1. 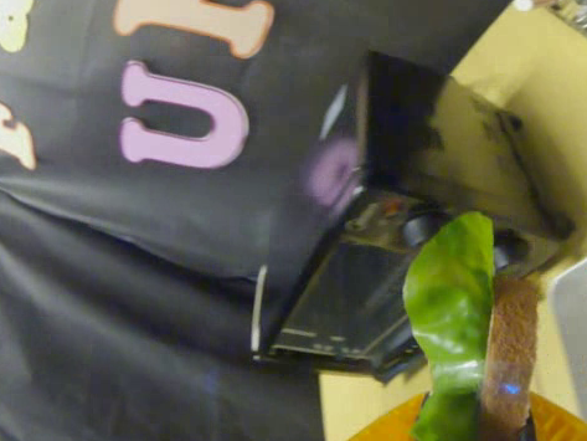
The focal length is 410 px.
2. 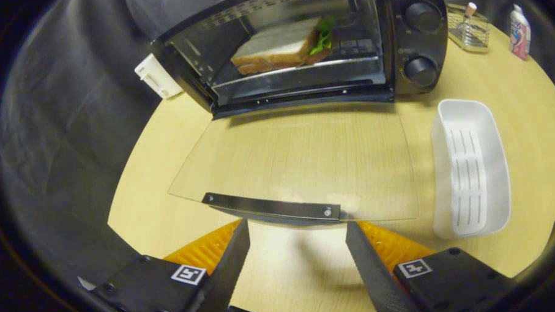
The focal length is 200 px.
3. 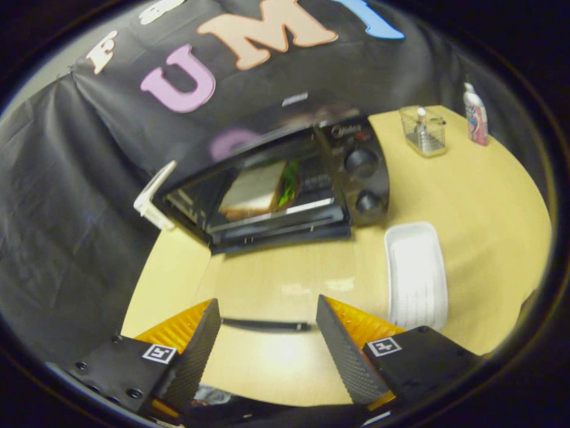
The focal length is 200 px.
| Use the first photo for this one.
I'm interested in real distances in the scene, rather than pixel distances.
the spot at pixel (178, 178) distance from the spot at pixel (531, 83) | 823 mm |
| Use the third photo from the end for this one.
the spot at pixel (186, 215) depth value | 1105 mm |
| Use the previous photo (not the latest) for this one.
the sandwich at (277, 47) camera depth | 205 mm |
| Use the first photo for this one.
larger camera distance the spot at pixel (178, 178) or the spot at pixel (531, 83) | The spot at pixel (178, 178) |
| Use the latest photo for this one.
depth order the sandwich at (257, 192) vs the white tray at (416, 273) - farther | The sandwich |
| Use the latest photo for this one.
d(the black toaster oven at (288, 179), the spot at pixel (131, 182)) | 889 mm |
